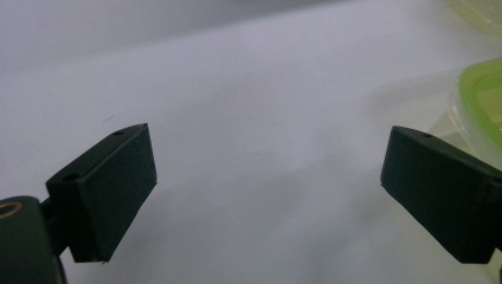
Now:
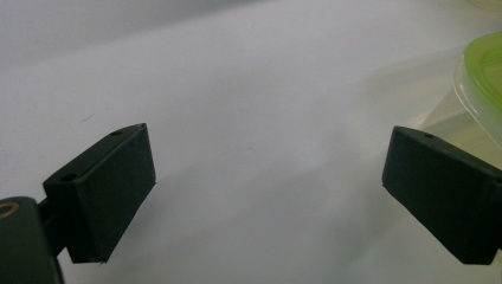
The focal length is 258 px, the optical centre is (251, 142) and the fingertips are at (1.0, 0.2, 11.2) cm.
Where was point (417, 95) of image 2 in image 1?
[415, 113]
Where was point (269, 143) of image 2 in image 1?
[273, 149]
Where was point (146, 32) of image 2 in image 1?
[162, 40]
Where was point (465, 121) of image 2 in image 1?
[456, 141]
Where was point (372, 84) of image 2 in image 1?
[374, 100]
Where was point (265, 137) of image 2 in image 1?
[269, 144]
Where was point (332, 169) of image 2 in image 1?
[332, 176]
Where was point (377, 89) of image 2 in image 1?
[378, 104]
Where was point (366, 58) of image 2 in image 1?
[370, 75]
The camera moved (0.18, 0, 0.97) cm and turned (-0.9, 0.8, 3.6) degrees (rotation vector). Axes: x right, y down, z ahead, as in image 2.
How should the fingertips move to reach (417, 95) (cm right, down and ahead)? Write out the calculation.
Same point in image 1: (415, 113)
Lens distortion: small
With the camera's turn undone = (415, 113) rotated by (0.9, -0.8, -3.6) degrees = (408, 99)
Disparity in x = 408 − 417 = -9 px, too small to triangulate
Depth by eye ≈ 15.4 cm
Right of the camera = (x − centre x) × depth / focal length = (417 − 251) × 15.4 / 258 = 9.9 cm
Down from the camera = (y − centre y) × depth / focal length = (95 − 142) × 15.4 / 258 = -2.8 cm
From the fingertips = (right, down, depth) − fingertips = (9.9, -2.8, 15.4) − (1.0, 0.2, 11.2) = (8.9, -3.0, 4.2) cm
Would closing now pinch that exact spot? no
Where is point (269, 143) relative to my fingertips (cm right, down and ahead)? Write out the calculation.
Same point in image 1: (273, 149)
Lens distortion: small
With the camera's turn undone = (273, 149) rotated by (0.9, -0.8, -3.6) degrees = (270, 144)
Disparity in x = 270 − 269 = 1 px, too small to triangulate
Depth by eye ≈ 12.7 cm
Right of the camera = (x − centre x) × depth / focal length = (269 − 251) × 12.7 / 258 = 0.9 cm
Down from the camera = (y − centre y) × depth / focal length = (143 − 142) × 12.7 / 258 = 0.0 cm
From the fingertips = (right, down, depth) − fingertips = (0.9, 0.0, 12.7) − (1.0, 0.2, 11.2) = (-0.1, -0.2, 1.5) cm
Would closing now pinch that exact spot? no
